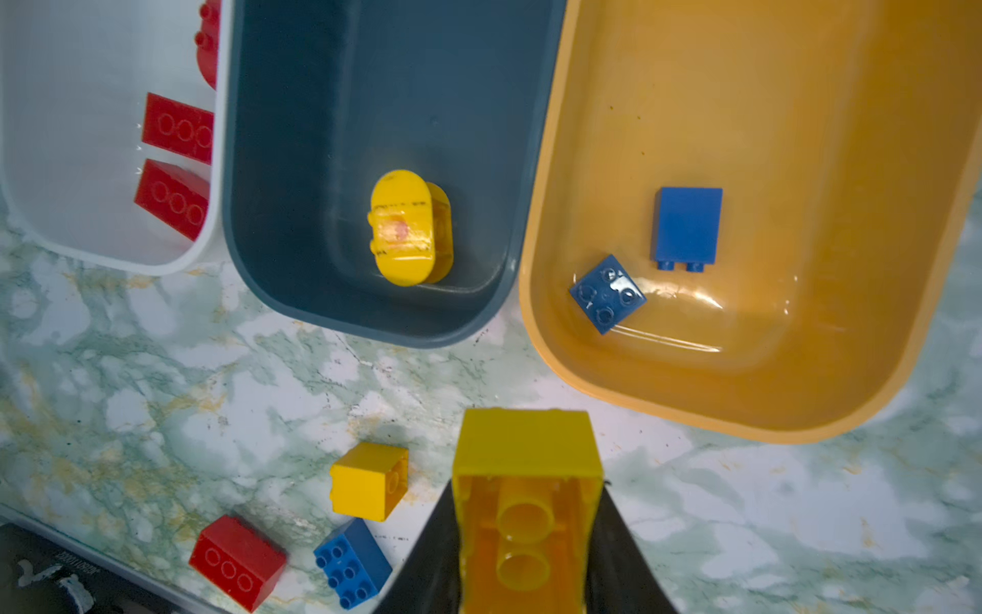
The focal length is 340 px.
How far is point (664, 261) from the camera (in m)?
0.195
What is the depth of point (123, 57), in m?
0.252
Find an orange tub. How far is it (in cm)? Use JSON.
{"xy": [813, 107], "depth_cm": 18.7}
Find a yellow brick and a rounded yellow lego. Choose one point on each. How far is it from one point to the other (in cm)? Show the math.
Yellow brick: pixel (370, 474), depth ≈ 22.4 cm
Rounded yellow lego: pixel (410, 246), depth ≈ 20.1 cm
Gap in the image plane ≈ 14.1 cm
Depth gap = 22.4 - 20.1 = 2.3 cm
Distance = sqrt(gap in the image plane^2 + depth gap^2) = sqrt(14.1^2 + 2.3^2) = 14.3 cm
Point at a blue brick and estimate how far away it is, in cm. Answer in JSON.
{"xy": [353, 561], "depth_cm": 24.7}
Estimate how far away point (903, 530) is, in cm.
20.1
